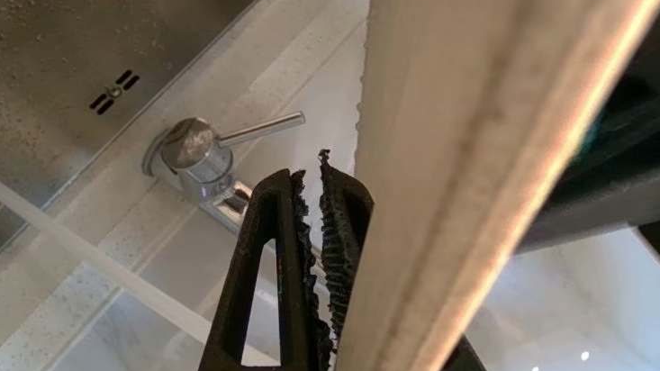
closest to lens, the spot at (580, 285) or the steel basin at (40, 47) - The steel basin at (40, 47)
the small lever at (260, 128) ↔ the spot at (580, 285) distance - 35.1 centimetres
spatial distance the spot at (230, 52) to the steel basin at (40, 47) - 16.5 centimetres
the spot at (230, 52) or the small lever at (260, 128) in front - The small lever at (260, 128)
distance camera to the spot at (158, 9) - 51.9 centimetres
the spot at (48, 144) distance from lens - 45.0 centimetres
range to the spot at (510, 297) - 56.7 centimetres
